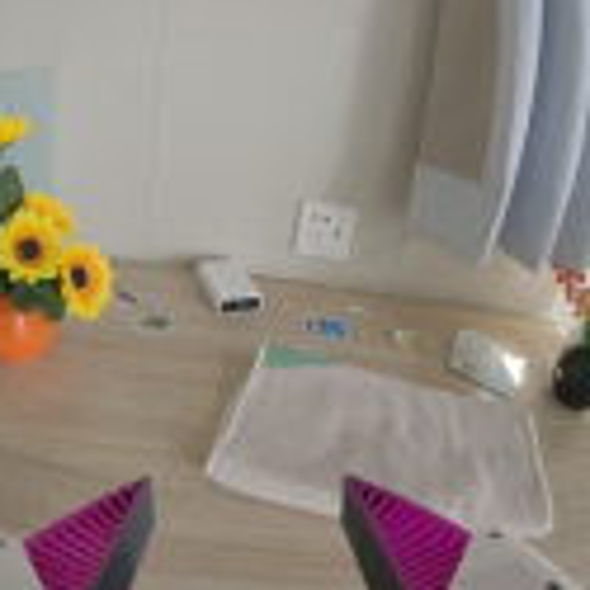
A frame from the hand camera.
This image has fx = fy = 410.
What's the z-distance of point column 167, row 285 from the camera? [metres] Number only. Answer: 0.604
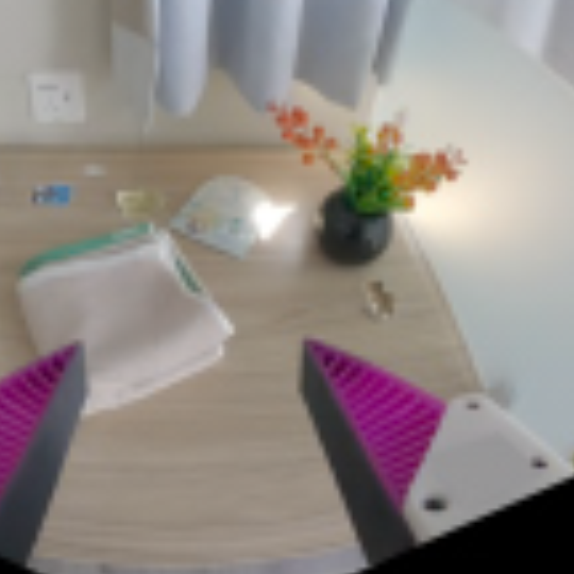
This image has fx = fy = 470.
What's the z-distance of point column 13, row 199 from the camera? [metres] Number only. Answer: 0.582
